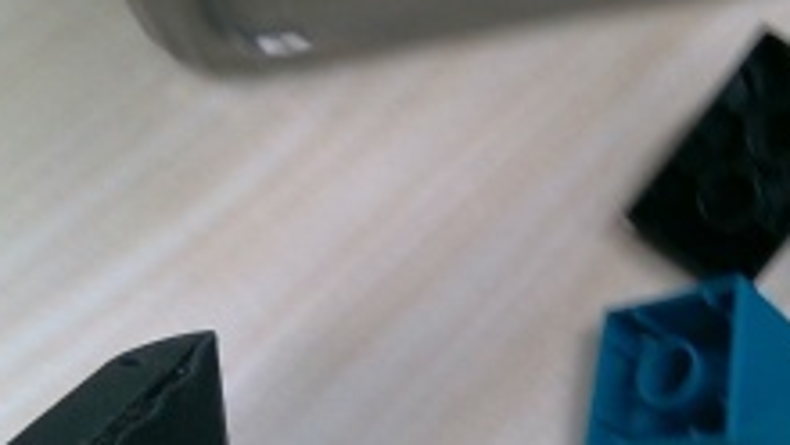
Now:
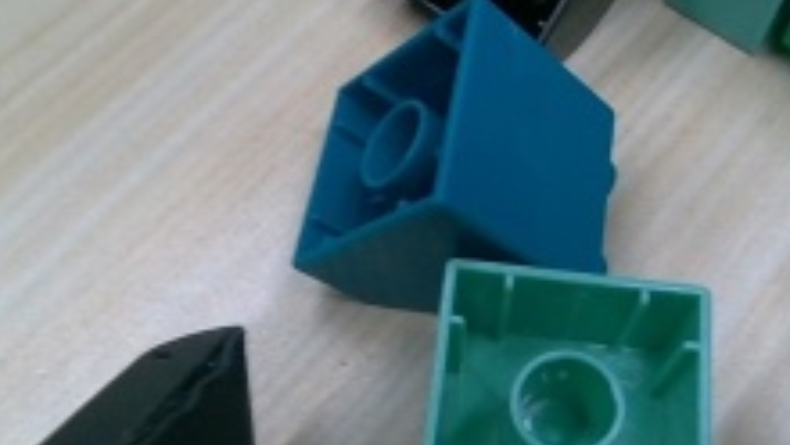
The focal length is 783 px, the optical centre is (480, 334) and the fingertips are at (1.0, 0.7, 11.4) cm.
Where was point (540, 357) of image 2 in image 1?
out of view
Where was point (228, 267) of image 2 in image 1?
[520, 442]
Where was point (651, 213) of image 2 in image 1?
out of view
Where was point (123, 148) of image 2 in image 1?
[432, 340]
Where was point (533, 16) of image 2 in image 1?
[750, 260]
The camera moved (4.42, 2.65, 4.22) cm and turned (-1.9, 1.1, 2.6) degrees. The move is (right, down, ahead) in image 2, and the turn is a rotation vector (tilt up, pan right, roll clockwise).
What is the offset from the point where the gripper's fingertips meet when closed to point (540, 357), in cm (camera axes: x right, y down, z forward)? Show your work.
Same point in image 1: out of view, so can't triangulate
Estimated depth ≈ 8.6 cm
Right of the camera = (x - centre x) * depth / focal length = (540 - 480) * 8.6 / 783 = 0.7 cm
Down from the camera = (y - centre y) * depth / focal length = (357 - 334) * 8.6 / 783 = 0.3 cm
From the fingertips = (right, down, depth) - fingertips = (0.7, 0.3, 8.6) - (1.0, 0.7, 11.4) = (-0.3, -0.4, -2.8) cm
If I closed now, would that point be between the fingertips? maybe
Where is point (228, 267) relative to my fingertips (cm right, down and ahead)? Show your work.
Same point in image 1: (520, 442)
Lens distortion: small
Without the rotation = (520, 442) rotated by (1.9, -1.1, -2.6) degrees = (509, 414)
Disparity in x = 509 - 228 = 281 px
Pixels from centre = 509 - 480 = 29 px
Depth = (focal length * move right - pixels from centre * move ahead) / disparity = (783 * 4.42 - 29 * 4.22) / 281 = (3460.86 - 122.38) / 281 = 3338.48 / 281 = 11.9 cm
Right of the camera = (x - centre x) * depth / focal length = (228 - 480) * 11.9 / 783 = -3.8 cm
Down from the camera = (y - centre y) * depth / focal length = (267 - 334) * 11.9 / 783 = -1.0 cm
From the fingertips = (right, down, depth) - fingertips = (-3.8, -1.0, 11.9) - (1.0, 0.7, 11.4) = (-4.8, -1.7, 0.5) cm
If I closed now, would that point be between the fingertips? maybe
